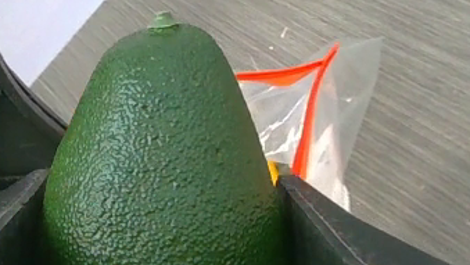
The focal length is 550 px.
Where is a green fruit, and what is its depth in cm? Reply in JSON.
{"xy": [165, 262], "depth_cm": 10.1}
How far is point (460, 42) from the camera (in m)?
0.38
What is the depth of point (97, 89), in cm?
12.0
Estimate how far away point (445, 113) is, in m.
0.36
